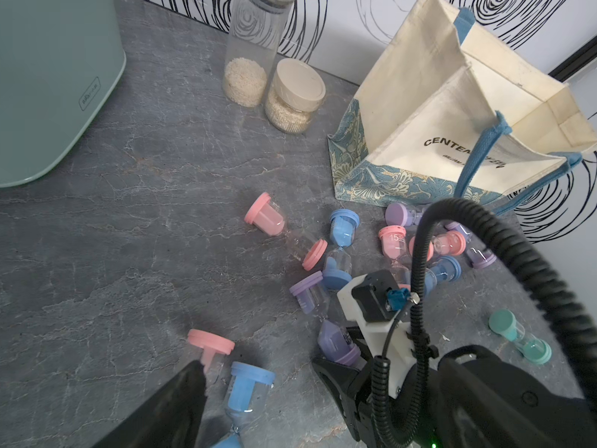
the blue strap handle at (500, 129) distance from fingertips (cm): 28.9
the canvas bag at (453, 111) forward offset from the fingertips along the gripper's pointing direction (cm): 24.5
lateral correction for the canvas bag: right
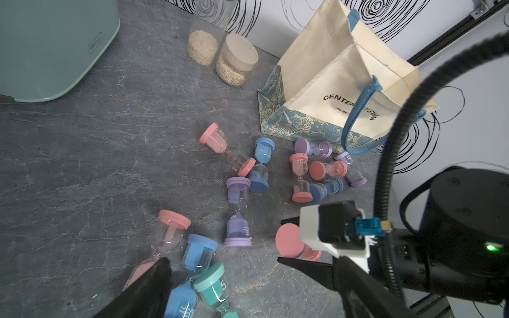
the canvas bag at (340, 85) distance from fingertips (cm): 33.6
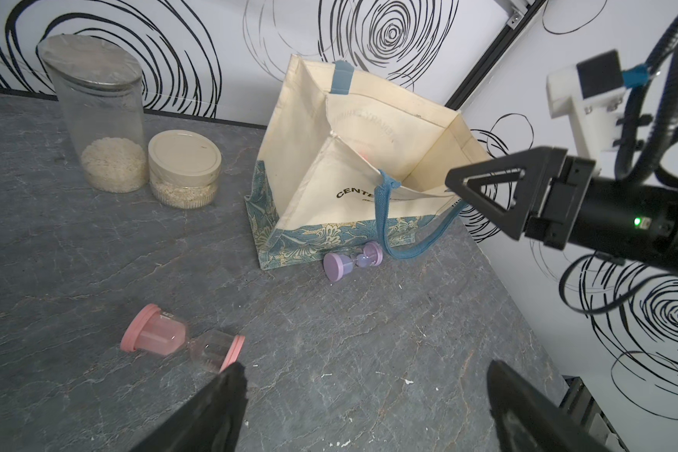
the canvas bag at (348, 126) distance from fingertips (cm): 38.2
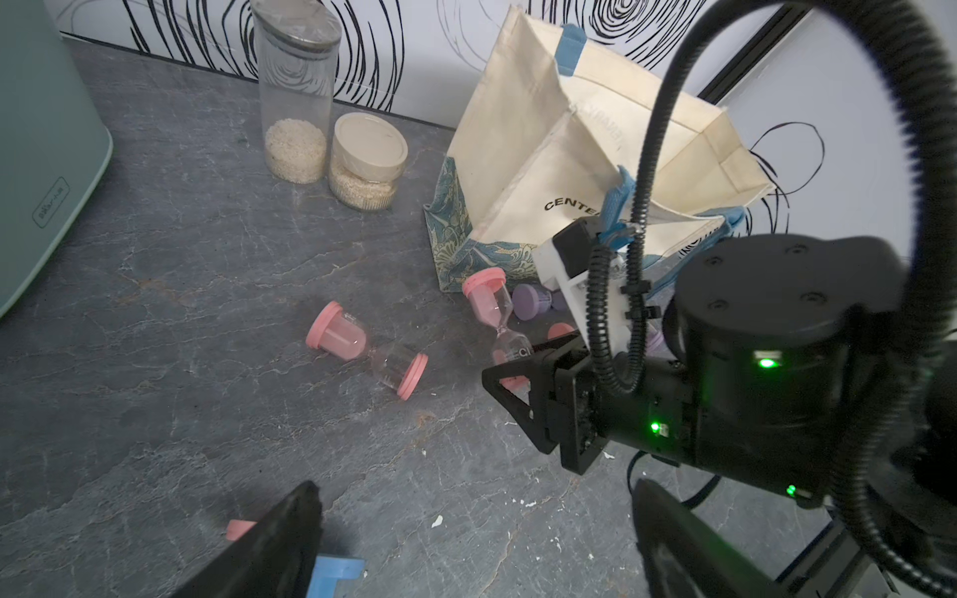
the canvas bag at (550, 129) distance from fingertips (cm): 24.1
